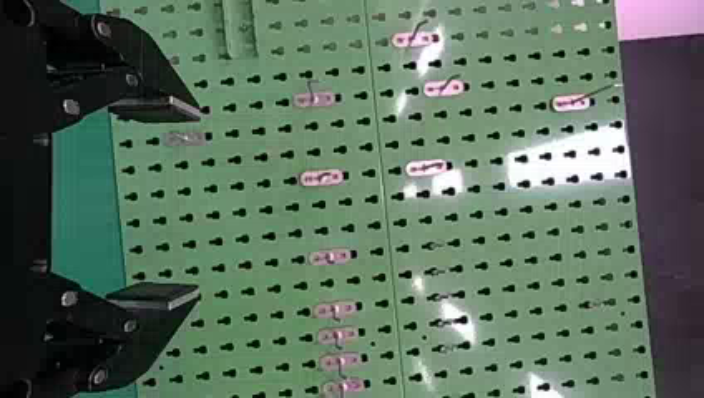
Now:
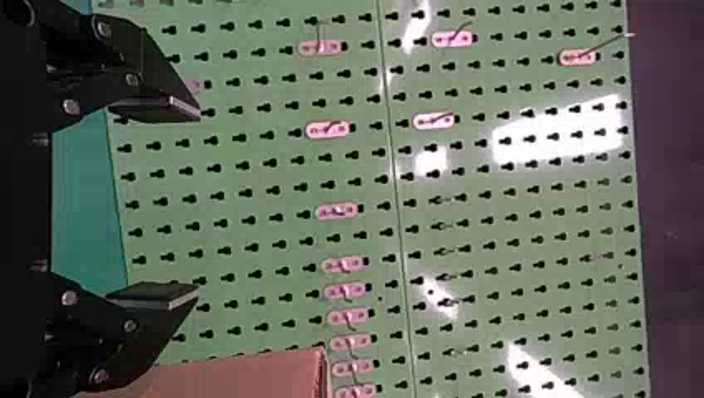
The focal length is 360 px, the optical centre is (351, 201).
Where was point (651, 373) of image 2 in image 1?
out of view
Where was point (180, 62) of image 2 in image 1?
hidden
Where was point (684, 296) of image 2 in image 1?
out of view
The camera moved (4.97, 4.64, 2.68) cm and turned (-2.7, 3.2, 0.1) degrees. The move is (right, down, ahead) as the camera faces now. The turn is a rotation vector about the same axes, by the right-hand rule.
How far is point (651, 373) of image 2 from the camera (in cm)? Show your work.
Match in image 1: out of view, so can't triangulate
Depth by eye ≈ 78.9 cm
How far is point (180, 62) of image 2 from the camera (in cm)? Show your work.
Match in image 1: hidden, so can't triangulate
Depth by eye ≈ 65.3 cm
